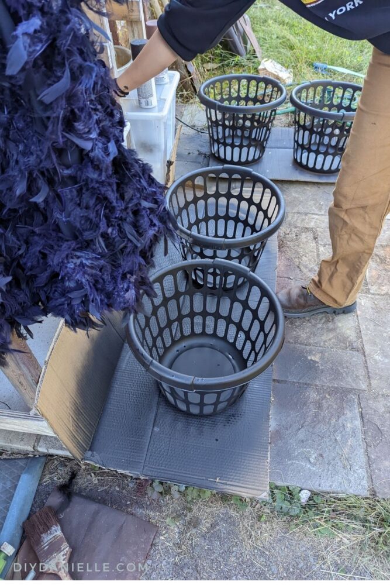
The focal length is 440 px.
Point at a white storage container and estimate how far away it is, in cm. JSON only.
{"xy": [154, 125], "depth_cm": 146.0}
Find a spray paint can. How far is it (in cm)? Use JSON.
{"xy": [149, 85], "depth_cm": 140.5}
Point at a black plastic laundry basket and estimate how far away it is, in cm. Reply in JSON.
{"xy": [206, 334], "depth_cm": 134.0}
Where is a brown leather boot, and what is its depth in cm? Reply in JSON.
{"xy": [306, 303], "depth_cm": 138.3}
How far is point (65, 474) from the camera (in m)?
1.12
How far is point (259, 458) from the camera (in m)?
1.09
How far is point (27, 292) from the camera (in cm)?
72.4
